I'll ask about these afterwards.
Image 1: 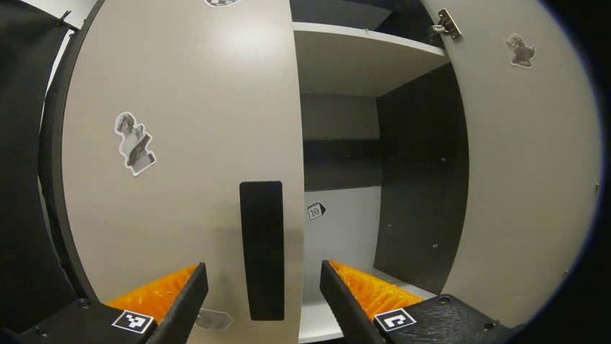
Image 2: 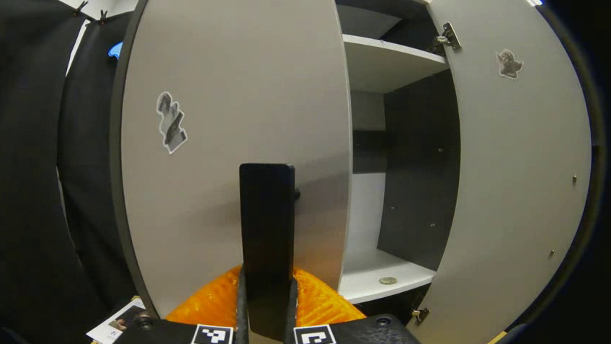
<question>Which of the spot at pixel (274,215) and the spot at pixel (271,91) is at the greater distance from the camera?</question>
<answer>The spot at pixel (271,91).</answer>
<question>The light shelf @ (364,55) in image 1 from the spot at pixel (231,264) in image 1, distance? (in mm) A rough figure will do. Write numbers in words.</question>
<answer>Three hundred twenty-three millimetres.</answer>
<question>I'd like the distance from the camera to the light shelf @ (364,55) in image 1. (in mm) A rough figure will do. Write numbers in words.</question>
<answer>Two hundred seventy-one millimetres.</answer>
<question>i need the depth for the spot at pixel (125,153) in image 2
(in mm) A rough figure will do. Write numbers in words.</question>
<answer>One hundred thirty-four millimetres.</answer>
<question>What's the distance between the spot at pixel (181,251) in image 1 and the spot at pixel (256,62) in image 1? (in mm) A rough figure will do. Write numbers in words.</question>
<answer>Two hundred ten millimetres.</answer>
